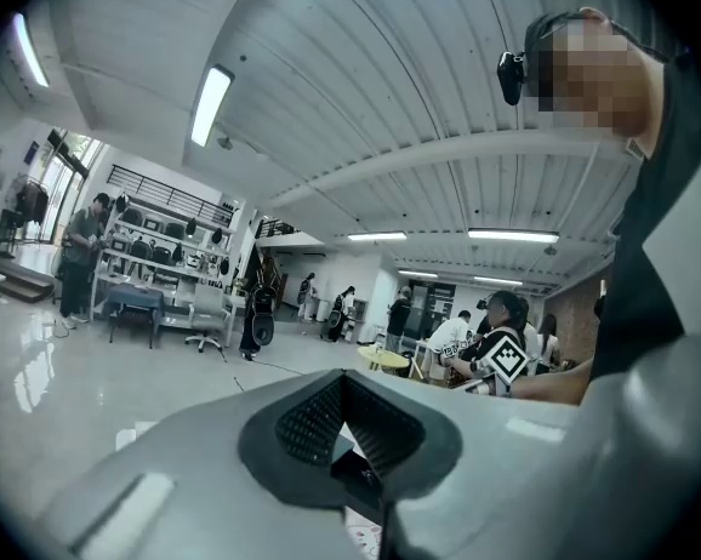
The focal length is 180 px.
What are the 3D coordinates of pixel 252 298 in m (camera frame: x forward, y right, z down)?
(2.234, -1.283, 0.251)

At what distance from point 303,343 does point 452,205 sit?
3621mm

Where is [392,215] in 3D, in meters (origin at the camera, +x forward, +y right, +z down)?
(3.034, 0.722, -1.109)

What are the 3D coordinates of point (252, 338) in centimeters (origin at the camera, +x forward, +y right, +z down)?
(230.0, -134.7, 82.5)

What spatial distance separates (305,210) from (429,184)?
2.420 metres

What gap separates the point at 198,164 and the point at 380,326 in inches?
210.67

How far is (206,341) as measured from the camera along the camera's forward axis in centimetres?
207.2

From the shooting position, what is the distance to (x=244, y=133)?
66.26 inches

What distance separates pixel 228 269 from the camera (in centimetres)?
253.4

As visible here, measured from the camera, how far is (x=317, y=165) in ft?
7.195

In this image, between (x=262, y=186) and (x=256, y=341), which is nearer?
(x=256, y=341)

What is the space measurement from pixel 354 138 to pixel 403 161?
560 millimetres

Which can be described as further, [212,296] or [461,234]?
[461,234]

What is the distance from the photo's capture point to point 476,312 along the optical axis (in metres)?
4.567

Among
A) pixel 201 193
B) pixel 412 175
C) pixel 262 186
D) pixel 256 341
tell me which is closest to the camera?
pixel 412 175

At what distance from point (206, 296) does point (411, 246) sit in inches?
162.10

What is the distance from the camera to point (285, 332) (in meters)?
3.899

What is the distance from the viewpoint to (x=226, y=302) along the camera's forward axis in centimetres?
262.1

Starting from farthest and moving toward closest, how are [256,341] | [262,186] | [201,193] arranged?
1. [201,193]
2. [262,186]
3. [256,341]

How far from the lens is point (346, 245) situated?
4.687 metres

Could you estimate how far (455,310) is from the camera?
481.6 centimetres

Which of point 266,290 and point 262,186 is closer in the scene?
point 266,290

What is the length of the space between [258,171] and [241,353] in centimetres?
279.4
